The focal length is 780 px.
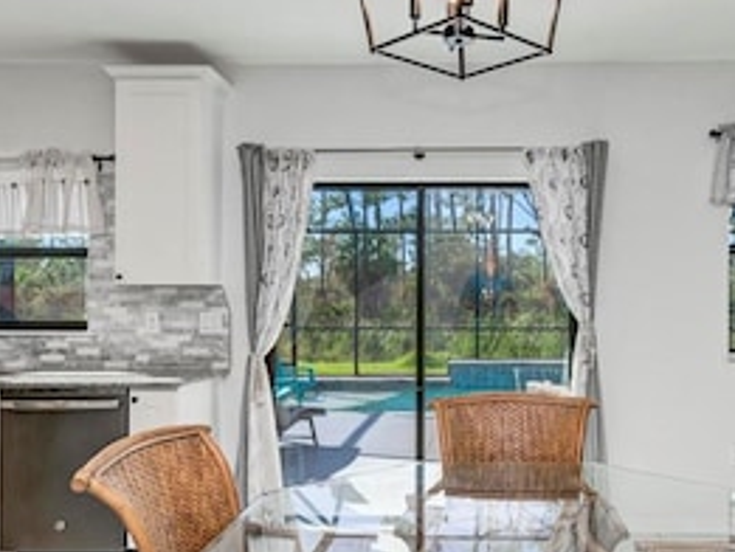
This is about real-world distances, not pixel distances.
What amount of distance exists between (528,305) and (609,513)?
89.4 inches

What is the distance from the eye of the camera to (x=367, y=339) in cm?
441

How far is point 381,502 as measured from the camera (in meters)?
2.30

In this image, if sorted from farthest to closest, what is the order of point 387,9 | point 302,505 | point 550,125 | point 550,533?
point 550,125
point 387,9
point 302,505
point 550,533

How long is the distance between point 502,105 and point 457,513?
2.65 metres

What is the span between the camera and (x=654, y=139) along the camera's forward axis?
4.11 meters

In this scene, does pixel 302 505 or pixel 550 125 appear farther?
pixel 550 125

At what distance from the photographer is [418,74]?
14.1 ft

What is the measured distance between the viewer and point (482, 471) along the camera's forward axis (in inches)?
103

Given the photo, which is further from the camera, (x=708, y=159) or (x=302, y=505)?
(x=708, y=159)

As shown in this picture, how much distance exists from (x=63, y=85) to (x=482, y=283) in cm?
251

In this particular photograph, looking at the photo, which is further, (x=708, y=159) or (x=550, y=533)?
(x=708, y=159)

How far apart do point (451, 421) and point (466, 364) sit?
1528 mm

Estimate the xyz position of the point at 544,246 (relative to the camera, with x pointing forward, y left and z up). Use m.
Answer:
(4.21, -1.00, 0.16)

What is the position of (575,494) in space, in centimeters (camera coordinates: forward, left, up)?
(229, -64, -66)

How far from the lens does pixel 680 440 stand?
3992 mm

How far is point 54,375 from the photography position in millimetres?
4161

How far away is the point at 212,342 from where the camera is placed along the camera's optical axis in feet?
14.4

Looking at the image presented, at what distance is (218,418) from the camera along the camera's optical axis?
14.3 ft

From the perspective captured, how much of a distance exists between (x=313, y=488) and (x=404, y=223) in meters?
2.16

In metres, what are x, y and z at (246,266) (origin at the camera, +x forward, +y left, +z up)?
(4.38, 0.62, 0.05)

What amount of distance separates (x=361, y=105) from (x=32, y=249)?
1.95 metres

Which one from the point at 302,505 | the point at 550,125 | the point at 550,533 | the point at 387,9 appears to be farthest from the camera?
the point at 550,125
